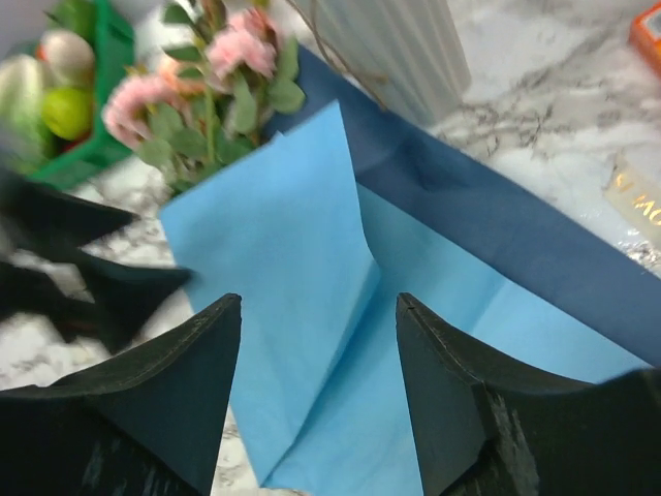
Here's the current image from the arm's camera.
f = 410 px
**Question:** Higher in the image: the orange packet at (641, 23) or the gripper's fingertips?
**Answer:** the orange packet at (641, 23)

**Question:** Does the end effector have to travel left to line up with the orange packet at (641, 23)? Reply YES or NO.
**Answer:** NO

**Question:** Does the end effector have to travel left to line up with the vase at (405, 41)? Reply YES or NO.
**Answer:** NO

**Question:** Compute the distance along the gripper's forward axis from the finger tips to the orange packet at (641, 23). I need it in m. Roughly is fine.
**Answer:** 0.21 m

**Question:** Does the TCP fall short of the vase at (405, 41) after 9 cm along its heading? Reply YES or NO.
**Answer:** YES

